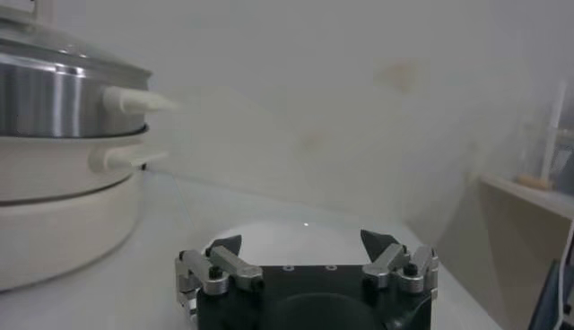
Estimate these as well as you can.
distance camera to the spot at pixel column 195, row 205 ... 541 mm.
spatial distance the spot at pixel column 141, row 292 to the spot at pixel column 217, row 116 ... 403 mm.
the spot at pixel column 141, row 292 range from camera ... 307 mm.
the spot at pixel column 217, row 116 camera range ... 630 mm.
